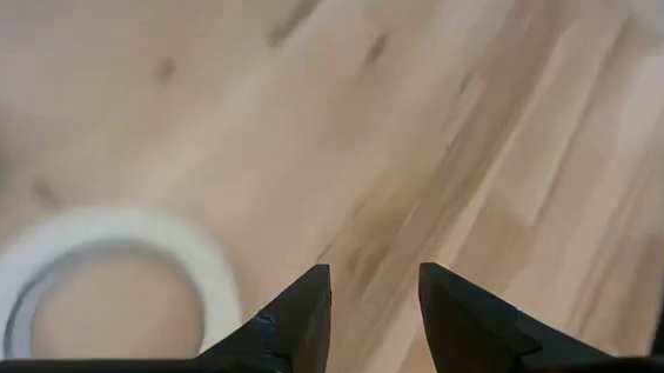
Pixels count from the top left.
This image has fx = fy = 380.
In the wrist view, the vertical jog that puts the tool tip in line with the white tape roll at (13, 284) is 3.7 cm down.
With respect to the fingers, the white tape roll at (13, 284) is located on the left.
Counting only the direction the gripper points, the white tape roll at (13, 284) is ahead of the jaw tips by 6.2 cm.
